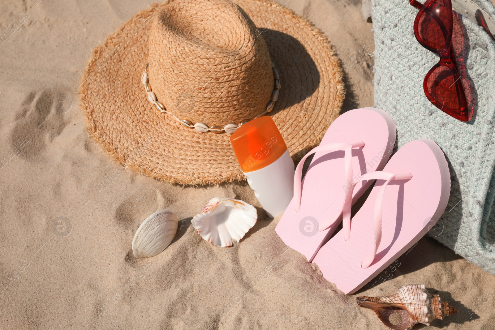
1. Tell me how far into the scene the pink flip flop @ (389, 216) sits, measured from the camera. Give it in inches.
~23.6 in
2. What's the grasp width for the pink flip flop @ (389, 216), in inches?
~4.0 in
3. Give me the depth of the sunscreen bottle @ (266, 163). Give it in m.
~0.619 m
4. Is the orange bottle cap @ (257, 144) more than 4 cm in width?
Yes
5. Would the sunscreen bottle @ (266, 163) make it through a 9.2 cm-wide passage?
Yes
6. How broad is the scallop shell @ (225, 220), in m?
~0.085 m
